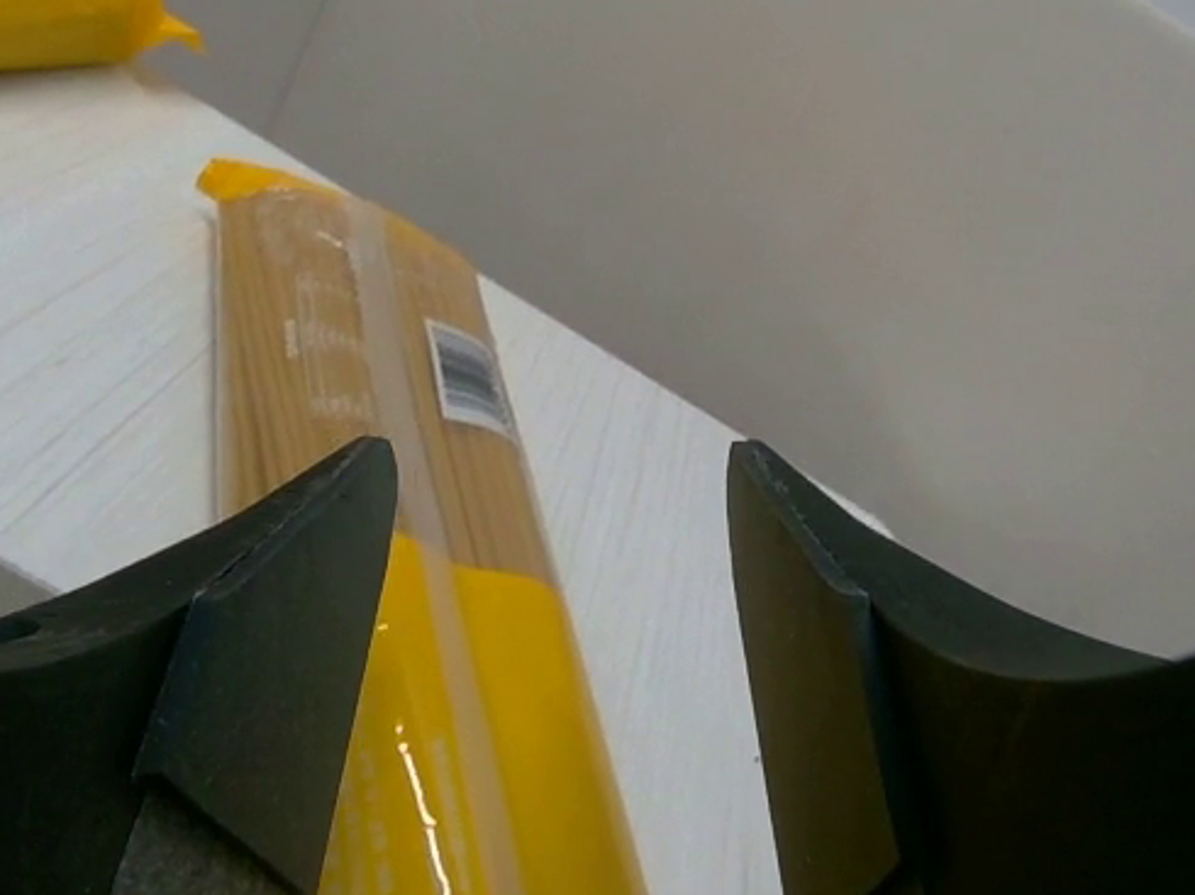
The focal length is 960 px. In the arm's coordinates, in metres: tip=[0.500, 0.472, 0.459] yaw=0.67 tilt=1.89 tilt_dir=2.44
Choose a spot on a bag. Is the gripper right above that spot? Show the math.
Bag: at (428, 588)
Spot straight below the gripper: (427, 641)
Error right in the image ~ -0.003 m
Error up in the image ~ 0.011 m
Image right, in the arm's axes = (cos(yaw), sin(yaw)) = (cos(0.67), sin(0.67)) = (0.784, 0.621)
Image up, in the arm's axes = (-sin(yaw), cos(yaw)) = (-0.621, 0.784)
Move = error right * image right + error up * image up = -0.003 * (0.784, 0.621) + 0.011 * (-0.621, 0.784) = (-0.009, 0.007) m
Goal = tip + move = (0.500, 0.472) + (-0.009, 0.007) = (0.491, 0.479) m
Length of the move = sqrt((-0.009)**2 + 0.007**2) = 0.011 m
Lined up (within 0.02 m)? 0.011 < 0.02, so yes
